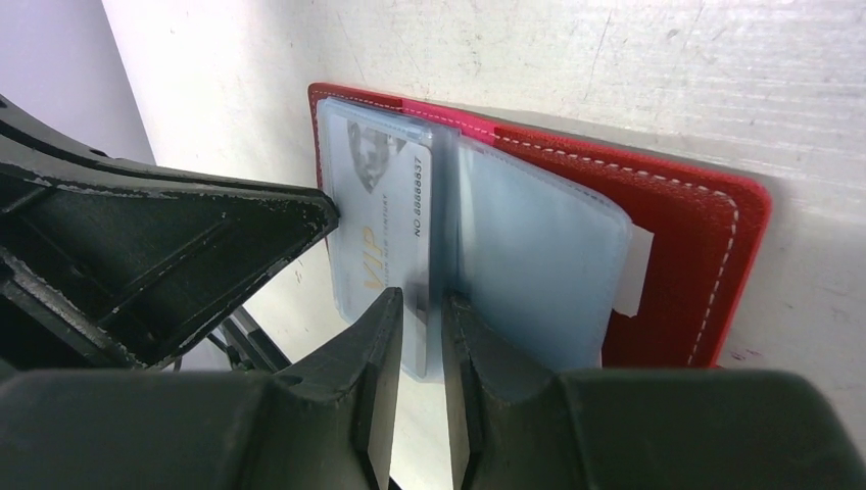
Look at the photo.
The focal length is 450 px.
The red cover at (x=674, y=235) closer than 11 centimetres to the fingertips? (Y/N)
Y
At which pixel can you see a VIP card, and how far away, in centimetres?
(x=384, y=203), 14 centimetres
